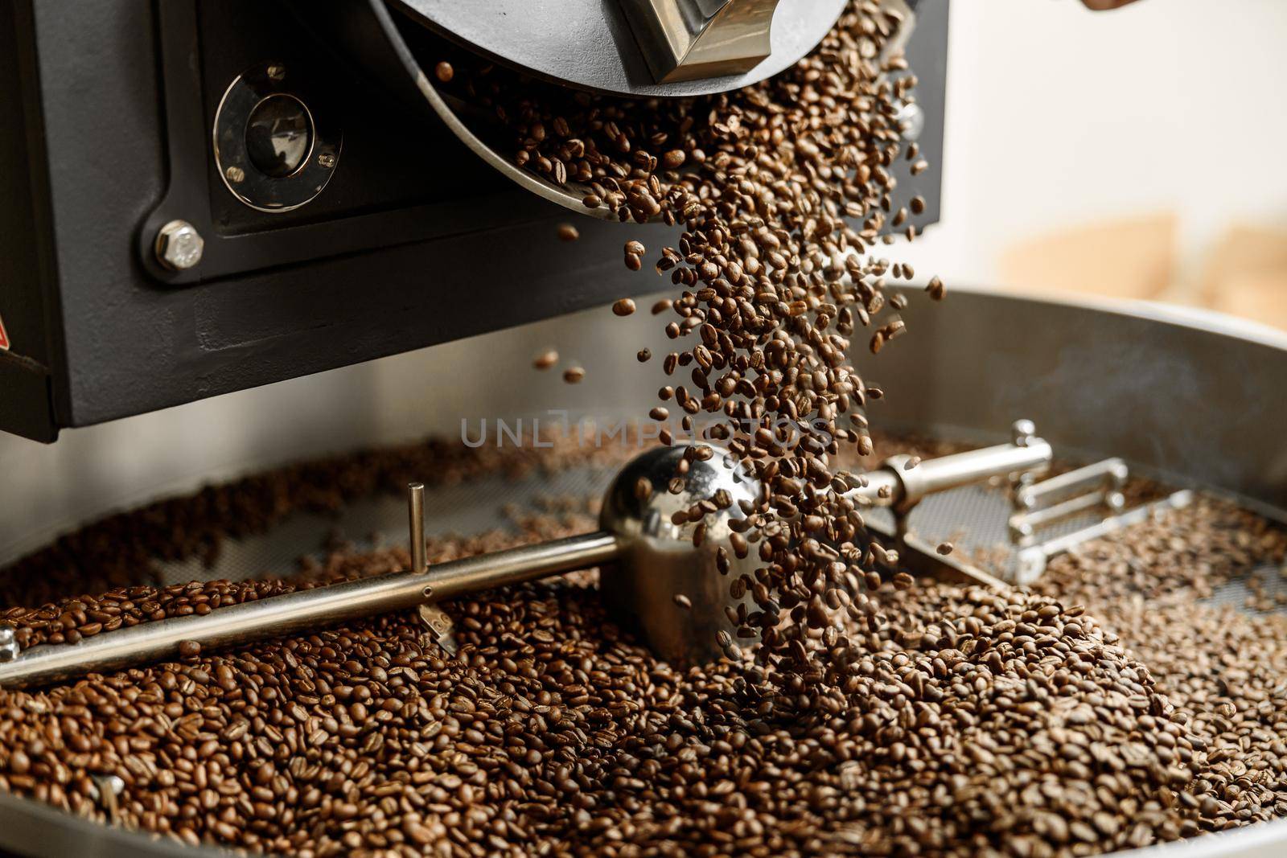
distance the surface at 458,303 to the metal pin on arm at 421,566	12 centimetres.
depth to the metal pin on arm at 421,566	90 centimetres.
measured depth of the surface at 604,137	88 centimetres.
